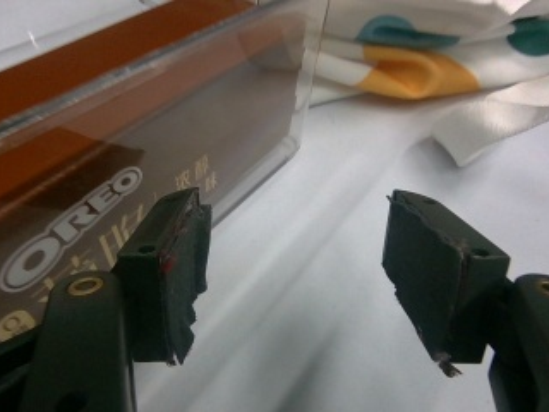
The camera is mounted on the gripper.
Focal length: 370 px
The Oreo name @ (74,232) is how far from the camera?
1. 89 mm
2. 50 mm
1
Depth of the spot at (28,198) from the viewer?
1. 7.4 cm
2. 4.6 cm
1
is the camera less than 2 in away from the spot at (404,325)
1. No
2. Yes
1
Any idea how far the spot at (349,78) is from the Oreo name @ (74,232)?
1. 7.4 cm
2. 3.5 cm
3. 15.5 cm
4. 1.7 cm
3
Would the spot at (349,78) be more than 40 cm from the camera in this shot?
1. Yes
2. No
2
